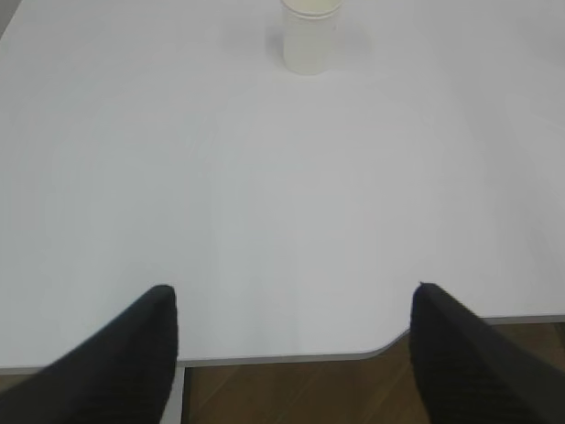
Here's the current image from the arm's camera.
3D dist point 207,186 to point 120,185 (inches): 3.1
Euclidean distance point 134,148 to point 502,18 (inches): 20.7
camera range to point 207,186 (inches): 16.7
point 298,267 z distance from camera (inches): 14.9
